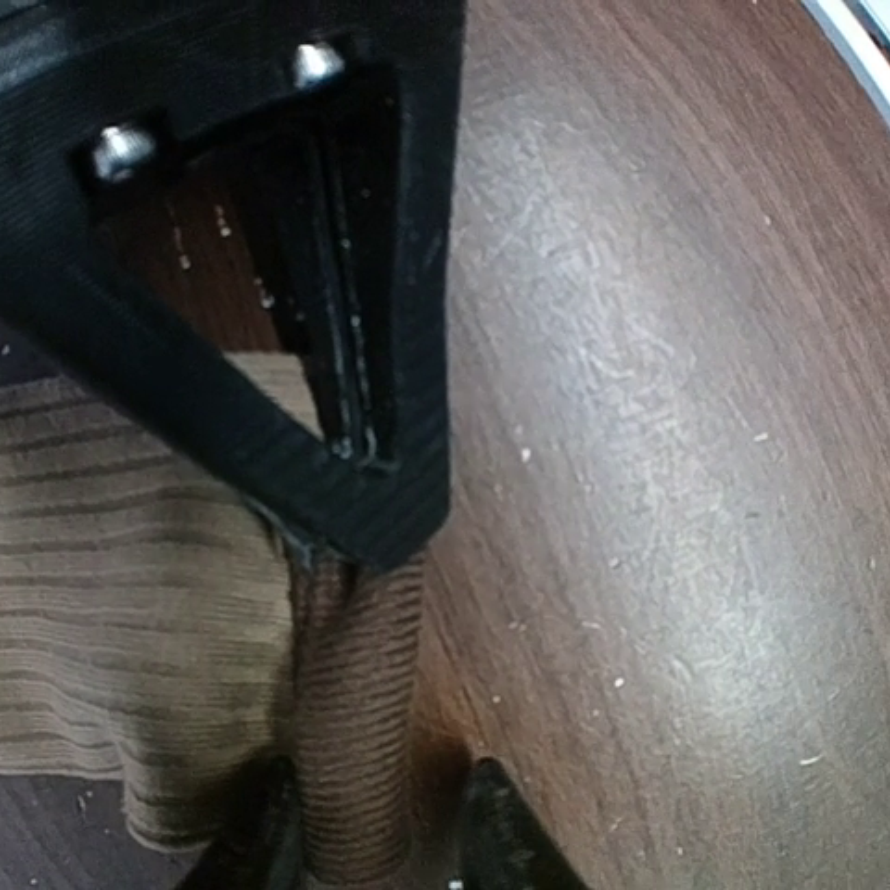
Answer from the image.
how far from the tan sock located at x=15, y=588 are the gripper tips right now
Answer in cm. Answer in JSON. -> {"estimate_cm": 7.4}
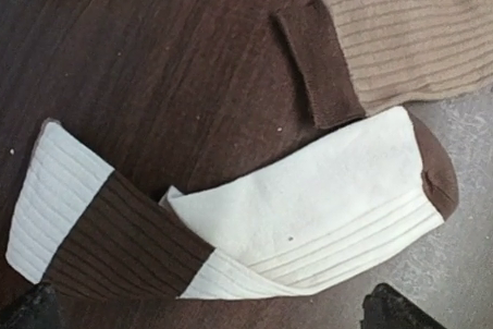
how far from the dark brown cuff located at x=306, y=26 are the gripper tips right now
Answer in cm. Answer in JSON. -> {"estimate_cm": 16.0}
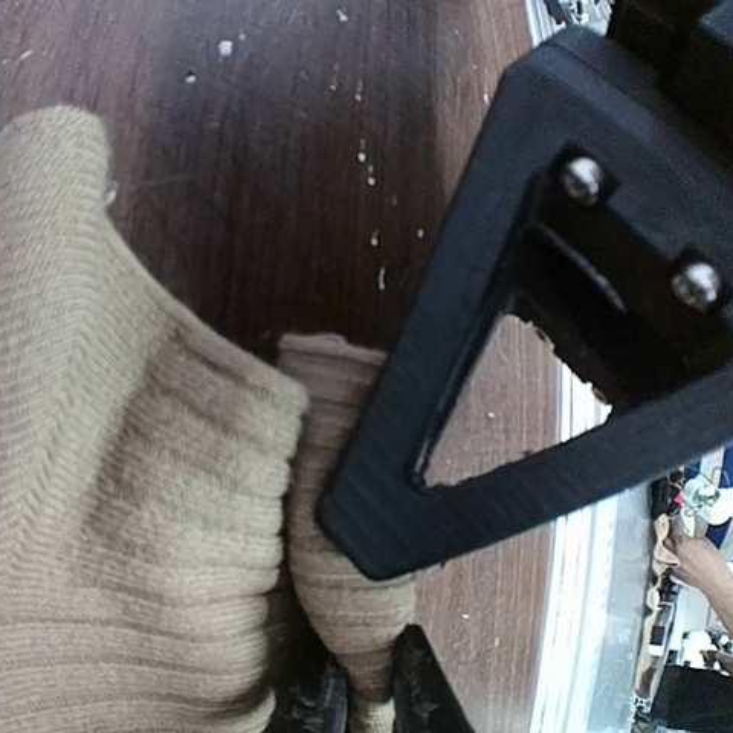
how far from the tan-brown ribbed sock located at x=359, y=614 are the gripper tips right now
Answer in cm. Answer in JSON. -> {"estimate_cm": 2.0}
